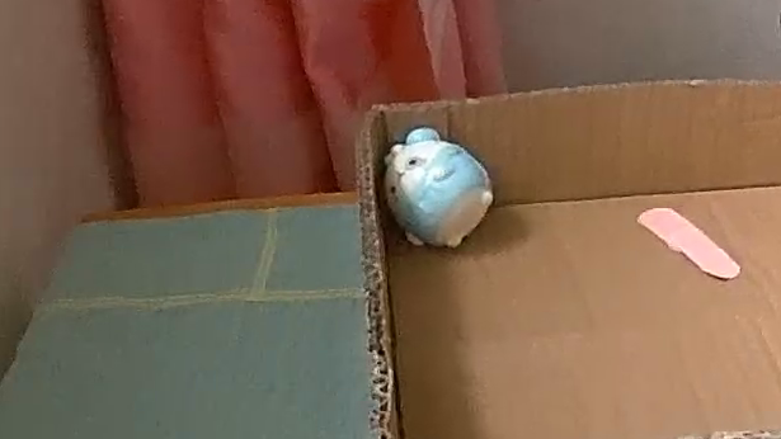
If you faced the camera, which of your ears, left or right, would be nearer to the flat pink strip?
left
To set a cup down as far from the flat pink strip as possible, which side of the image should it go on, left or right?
left
